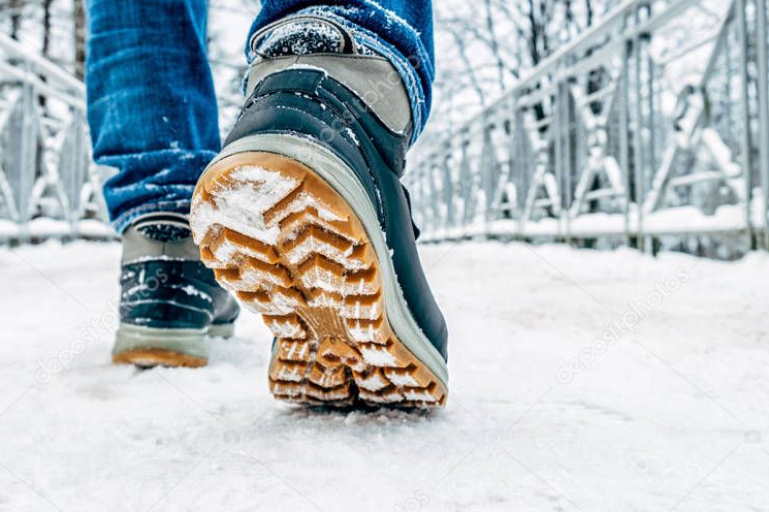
Q: If I'm looking through this camera, how far away is the boot sole at (311, 284)?
A: about 58.9 cm
Q: Find the true width of the winter boot at (323, 225).
A: about 12.3 cm
Q: At what distance from the camera does the winter boot at (323, 225) appear?
A: about 57.2 cm
Q: Q: distance between the winter boot at (323, 225) and the boot sole at (311, 284)?
A: about 3.9 cm
